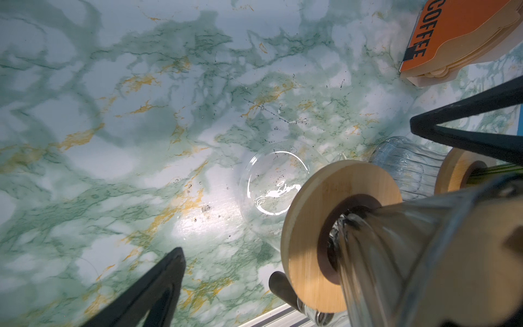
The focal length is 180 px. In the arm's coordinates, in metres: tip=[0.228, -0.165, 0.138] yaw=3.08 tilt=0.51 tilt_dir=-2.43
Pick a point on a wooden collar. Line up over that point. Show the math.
Wooden collar: at (314, 226)
Going straight down, the gripper lands at: (229, 185)
Offset right in the image ≈ 0.032 m
Offset up in the image ≈ 0.005 m (measured parallel to the ground, though from here the point appears below the landing spot)
Image right, in the arm's axes = (cos(yaw), sin(yaw)) = (cos(3.08), sin(3.08)) = (-0.998, 0.062)
Image up, in the arm's axes = (-sin(yaw), cos(yaw)) = (-0.062, -0.998)
Move = offset right * image right + offset up * image up = 0.032 * (-0.998, 0.062) + 0.005 * (-0.062, -0.998) = (-0.032, -0.003) m
Goal = tip + move = (0.228, -0.165) + (-0.032, -0.003) = (0.196, -0.168) m
Distance to move = sqrt((-0.032)^2 + (-0.003)^2) = 0.032 m
Lined up already (within 0.02 m)? 0.032 >= 0.02, so no
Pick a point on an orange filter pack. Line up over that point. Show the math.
Orange filter pack: at (453, 37)
Going straight down, the gripper lands at: (229, 185)
Offset right in the image ≈ 0.277 m
Offset up in the image ≈ 0.169 m
Image right, in the arm's axes = (cos(yaw), sin(yaw)) = (cos(3.08), sin(3.08)) = (-0.998, 0.062)
Image up, in the arm's axes = (-sin(yaw), cos(yaw)) = (-0.062, -0.998)
Move = offset right * image right + offset up * image up = 0.277 * (-0.998, 0.062) + 0.169 * (-0.062, -0.998) = (-0.287, -0.151) m
Goal = tip + move = (0.228, -0.165) + (-0.287, -0.151) = (-0.059, -0.316) m
Distance to move = sqrt((-0.287)^2 + (-0.151)^2) = 0.324 m
Lined up already (within 0.02 m)? 0.324 >= 0.02, so no
